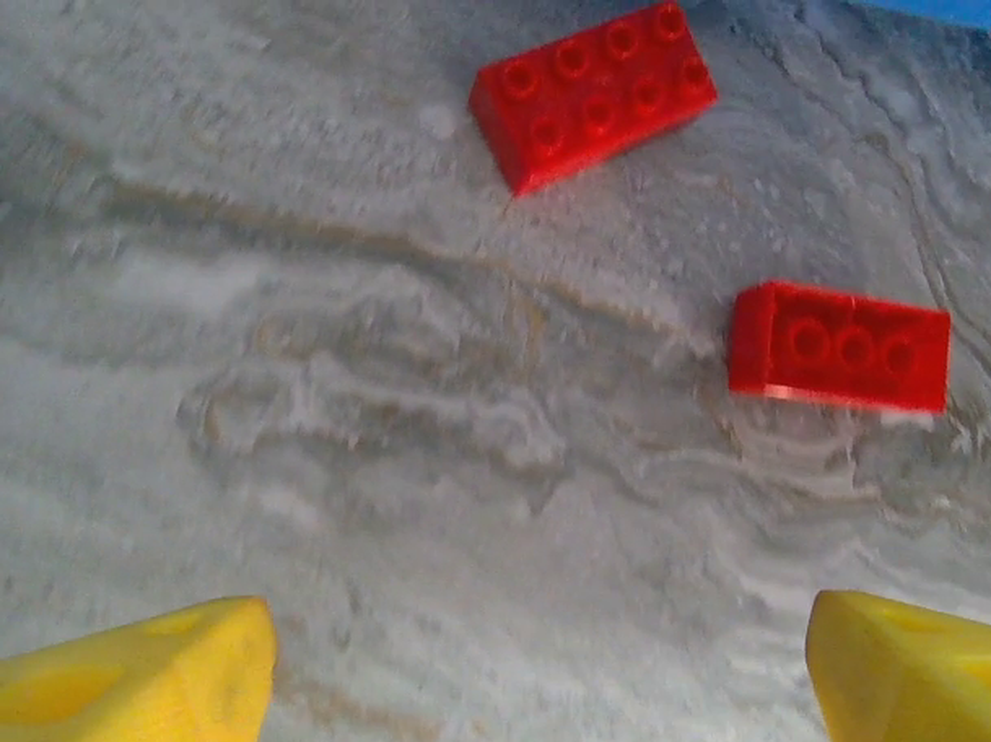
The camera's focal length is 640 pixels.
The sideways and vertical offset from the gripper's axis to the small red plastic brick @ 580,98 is 1 centimetre to the right and 7 centimetres up.
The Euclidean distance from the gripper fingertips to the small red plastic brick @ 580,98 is 14 centimetres.
